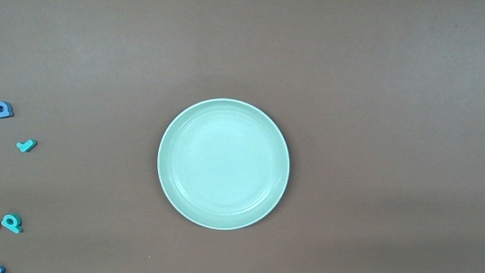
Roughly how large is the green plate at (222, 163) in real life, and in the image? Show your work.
Physical span ≈ 20.1 cm
Edges: (157, 164), (290, 164)
Apparent span = 290 − 157 = 133 px
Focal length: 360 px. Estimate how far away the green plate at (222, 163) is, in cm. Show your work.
Depth = focal length × physical span / apparent span = 360 × 20.1 / 133 = 54.4 cm
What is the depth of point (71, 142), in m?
0.558
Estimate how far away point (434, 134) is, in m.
0.541
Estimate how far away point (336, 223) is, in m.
0.574
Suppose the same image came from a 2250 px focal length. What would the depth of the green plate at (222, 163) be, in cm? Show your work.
Depth = focal length × physical span / apparent span = 2250 × 20.1 / 133 = 340.0 cm
